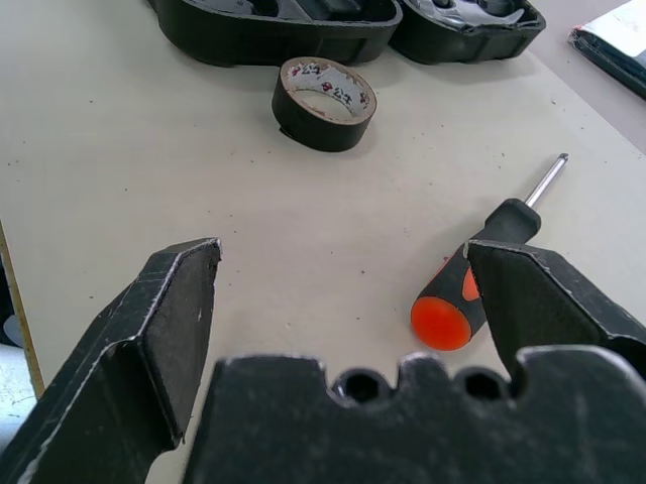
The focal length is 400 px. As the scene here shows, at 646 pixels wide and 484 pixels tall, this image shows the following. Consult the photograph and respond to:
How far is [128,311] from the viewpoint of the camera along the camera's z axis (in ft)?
0.21

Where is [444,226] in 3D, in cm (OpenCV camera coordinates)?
(5.8, -0.5, 18.7)

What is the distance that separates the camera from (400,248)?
0.17m

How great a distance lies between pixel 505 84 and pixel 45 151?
0.947ft

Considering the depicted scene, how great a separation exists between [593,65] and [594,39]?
23 millimetres

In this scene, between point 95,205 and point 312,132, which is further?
point 312,132

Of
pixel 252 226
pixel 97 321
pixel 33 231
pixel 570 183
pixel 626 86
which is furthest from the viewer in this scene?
pixel 626 86

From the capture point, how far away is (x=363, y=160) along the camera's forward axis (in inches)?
7.64

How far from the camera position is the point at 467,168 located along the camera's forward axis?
217 mm

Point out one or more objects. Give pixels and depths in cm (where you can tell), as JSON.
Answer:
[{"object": "screwdriver", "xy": [441, 322], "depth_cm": 13.5}, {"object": "small dark tape roll", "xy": [325, 104]}]

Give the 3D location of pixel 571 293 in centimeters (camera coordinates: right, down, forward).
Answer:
(4.2, 1.0, 6.6)

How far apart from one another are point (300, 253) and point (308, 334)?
3.2 centimetres

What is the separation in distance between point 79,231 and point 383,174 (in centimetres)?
12.9

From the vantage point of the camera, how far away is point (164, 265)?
0.07 m

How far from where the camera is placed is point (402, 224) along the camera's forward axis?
17.9cm

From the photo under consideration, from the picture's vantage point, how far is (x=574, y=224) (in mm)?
218

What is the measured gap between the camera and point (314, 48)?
0.21 meters

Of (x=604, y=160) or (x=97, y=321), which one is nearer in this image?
(x=97, y=321)
